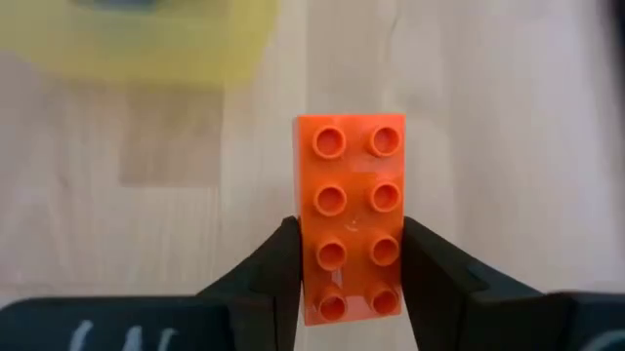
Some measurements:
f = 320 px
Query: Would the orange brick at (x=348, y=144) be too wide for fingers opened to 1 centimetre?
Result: Yes.
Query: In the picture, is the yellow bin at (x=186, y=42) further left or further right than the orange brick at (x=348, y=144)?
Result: Left.
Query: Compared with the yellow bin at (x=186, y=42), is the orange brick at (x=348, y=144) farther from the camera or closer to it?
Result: Closer.
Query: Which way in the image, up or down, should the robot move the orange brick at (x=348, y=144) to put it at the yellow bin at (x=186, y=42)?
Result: Up.
